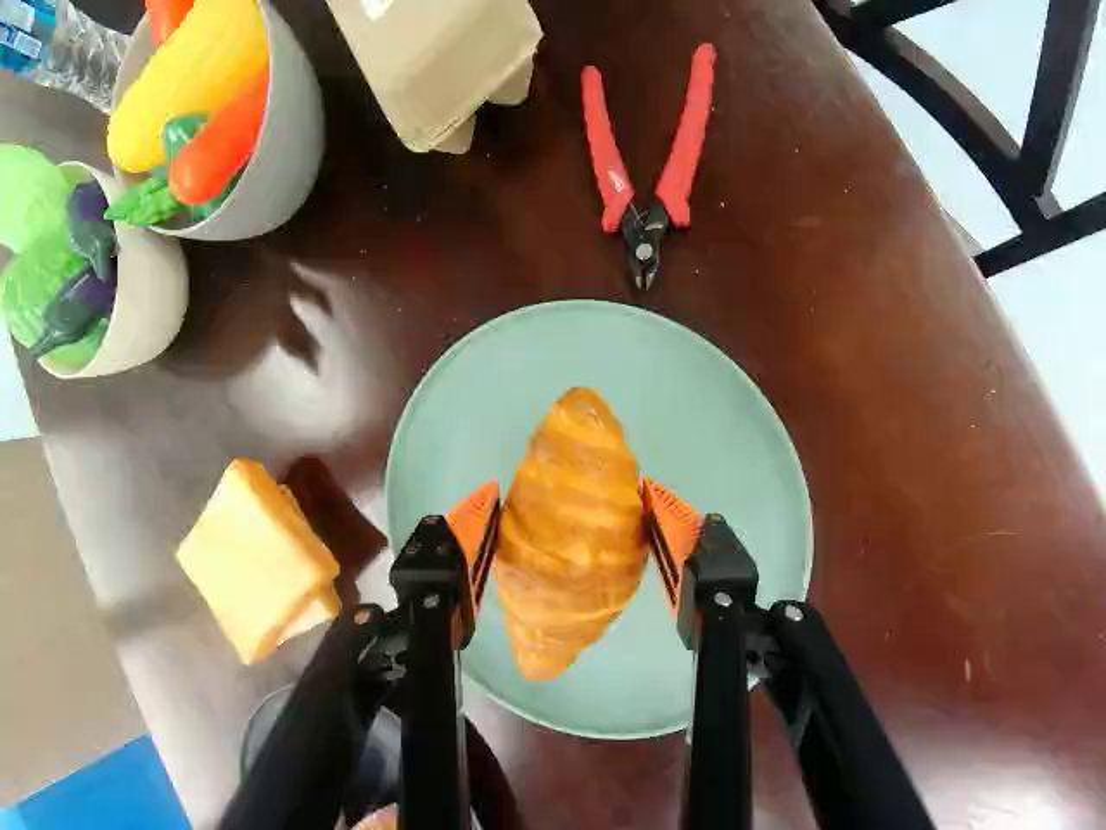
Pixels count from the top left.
The croissant seen at x=572, y=597 — how wide is it in reality, in cm? Round it.
6
Estimate the physical length of the croissant seen at x=572, y=597 from the picture. In cm, please. Round it.
13
distance from camera to the brown box seen at x=441, y=59, in cm? Round it.
20
